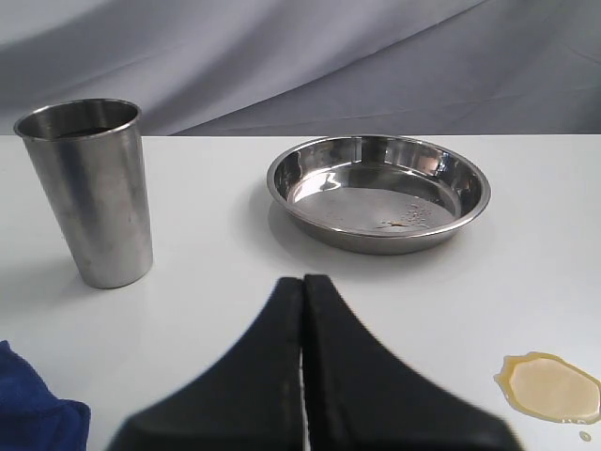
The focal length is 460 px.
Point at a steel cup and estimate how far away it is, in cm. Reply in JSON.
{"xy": [90, 192], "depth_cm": 33.5}
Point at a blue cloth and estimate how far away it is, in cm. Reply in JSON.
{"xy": [33, 410], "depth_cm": 26.5}
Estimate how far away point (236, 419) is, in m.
0.056
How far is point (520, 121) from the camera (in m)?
0.996
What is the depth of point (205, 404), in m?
0.061
